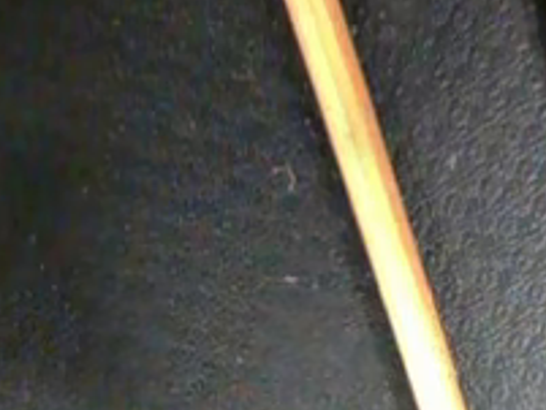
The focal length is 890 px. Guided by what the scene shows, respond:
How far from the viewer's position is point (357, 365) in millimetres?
146

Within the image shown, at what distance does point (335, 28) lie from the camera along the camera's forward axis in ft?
0.415

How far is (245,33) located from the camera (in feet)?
0.430

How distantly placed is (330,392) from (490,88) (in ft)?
0.184

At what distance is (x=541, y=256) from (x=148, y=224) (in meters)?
0.063

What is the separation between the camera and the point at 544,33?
0.131 metres

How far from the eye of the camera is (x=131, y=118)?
13.4 centimetres

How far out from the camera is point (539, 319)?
5.67 inches

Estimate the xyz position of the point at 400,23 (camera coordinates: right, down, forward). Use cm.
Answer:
(1.9, -2.7, 13.1)

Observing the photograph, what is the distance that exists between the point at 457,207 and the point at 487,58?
0.024 metres

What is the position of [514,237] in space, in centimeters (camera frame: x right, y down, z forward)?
(4.0, 0.5, 14.0)

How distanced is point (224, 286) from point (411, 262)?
0.097 feet

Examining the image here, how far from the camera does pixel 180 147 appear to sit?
136mm

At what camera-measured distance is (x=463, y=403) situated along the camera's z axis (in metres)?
0.148

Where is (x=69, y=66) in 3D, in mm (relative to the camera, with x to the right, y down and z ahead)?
(-28, -20, 132)

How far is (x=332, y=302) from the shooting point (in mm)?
143
